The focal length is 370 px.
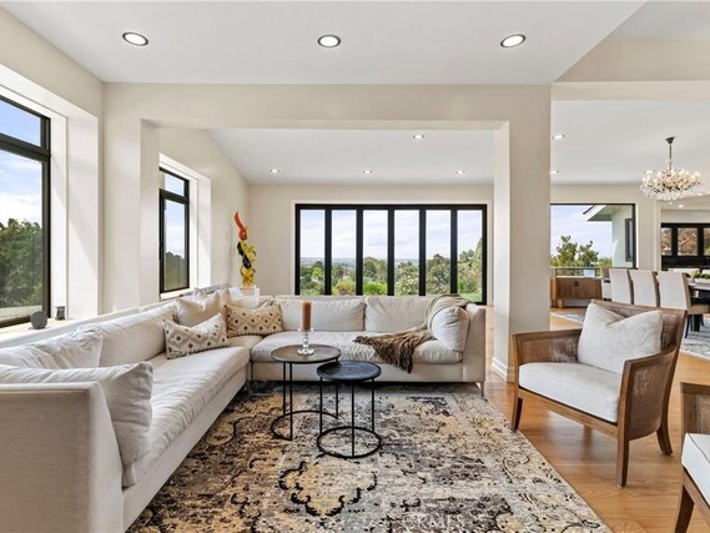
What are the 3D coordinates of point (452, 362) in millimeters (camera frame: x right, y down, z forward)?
(812, 805, 3120)

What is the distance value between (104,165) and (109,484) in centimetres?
301

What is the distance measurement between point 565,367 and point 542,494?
0.84 m

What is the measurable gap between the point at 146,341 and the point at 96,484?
1498mm

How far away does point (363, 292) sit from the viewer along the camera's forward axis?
8.10 m

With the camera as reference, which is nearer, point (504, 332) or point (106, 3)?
point (106, 3)

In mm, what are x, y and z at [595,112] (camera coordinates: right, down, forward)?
(2968, -1894, 4632)

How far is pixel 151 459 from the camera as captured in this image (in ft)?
4.97

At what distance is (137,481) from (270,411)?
52.8 inches

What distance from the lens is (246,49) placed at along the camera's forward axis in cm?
284

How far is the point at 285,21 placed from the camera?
2.51m

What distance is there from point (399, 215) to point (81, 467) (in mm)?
7401

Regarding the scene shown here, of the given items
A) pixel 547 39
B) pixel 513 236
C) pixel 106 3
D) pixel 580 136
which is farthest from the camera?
pixel 580 136

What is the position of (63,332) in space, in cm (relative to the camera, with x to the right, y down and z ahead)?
(-203, 46, 253)

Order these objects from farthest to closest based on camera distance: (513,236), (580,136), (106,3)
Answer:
1. (580,136)
2. (513,236)
3. (106,3)

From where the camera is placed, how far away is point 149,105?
3.39m

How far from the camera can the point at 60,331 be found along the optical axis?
251cm

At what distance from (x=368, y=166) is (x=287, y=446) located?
16.8 ft

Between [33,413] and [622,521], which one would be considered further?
[622,521]

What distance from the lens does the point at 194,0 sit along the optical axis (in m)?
2.31

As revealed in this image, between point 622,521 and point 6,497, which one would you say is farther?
point 622,521

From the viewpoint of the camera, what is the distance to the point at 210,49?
9.31 feet

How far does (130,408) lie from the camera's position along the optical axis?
4.46 feet
